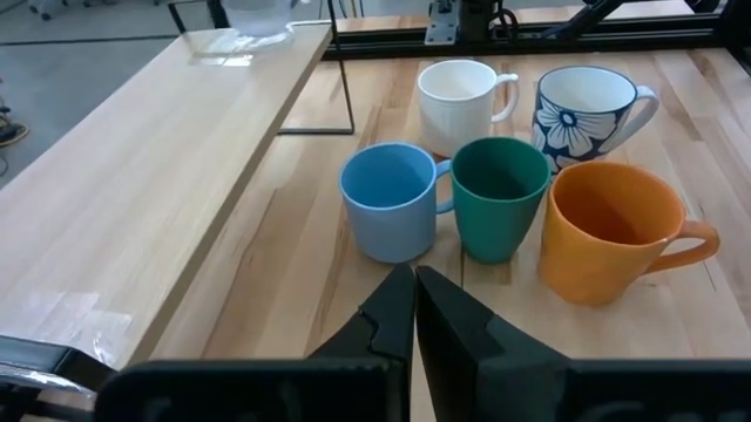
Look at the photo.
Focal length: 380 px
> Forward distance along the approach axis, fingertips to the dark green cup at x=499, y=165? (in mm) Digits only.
252
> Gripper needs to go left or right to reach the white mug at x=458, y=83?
right
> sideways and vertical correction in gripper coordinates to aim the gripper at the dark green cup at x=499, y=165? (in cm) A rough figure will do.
10 to the right, then 2 down
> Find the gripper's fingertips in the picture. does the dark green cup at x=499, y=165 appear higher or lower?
Higher
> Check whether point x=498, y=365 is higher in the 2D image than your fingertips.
No
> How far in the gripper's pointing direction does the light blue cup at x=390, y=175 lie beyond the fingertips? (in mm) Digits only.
281
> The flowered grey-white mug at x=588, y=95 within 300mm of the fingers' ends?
No
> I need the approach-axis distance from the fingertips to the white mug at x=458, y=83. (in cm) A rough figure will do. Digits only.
43
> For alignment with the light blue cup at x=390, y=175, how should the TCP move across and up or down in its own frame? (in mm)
1 to the right, then 39 down
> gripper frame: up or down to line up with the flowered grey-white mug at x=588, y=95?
up
